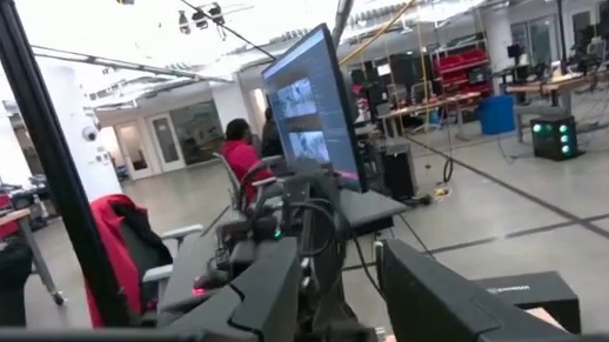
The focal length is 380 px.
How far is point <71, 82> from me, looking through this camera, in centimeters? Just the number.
400.3
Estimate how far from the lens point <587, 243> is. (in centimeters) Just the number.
261.2
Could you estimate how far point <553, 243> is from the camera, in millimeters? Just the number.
2714
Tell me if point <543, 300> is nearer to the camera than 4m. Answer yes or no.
yes
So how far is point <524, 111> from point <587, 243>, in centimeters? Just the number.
323.6
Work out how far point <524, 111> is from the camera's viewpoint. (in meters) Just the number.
5.343
